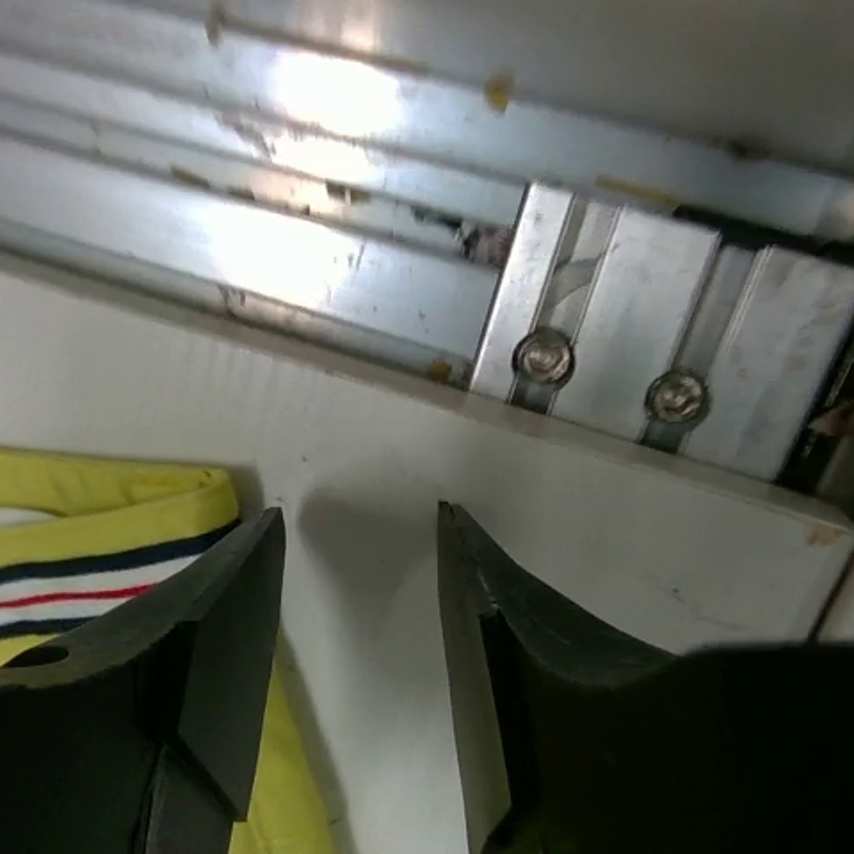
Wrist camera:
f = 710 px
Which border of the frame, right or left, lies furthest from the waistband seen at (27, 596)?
right
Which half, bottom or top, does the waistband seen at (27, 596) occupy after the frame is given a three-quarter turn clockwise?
bottom
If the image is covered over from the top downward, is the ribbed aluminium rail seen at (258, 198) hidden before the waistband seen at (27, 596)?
yes
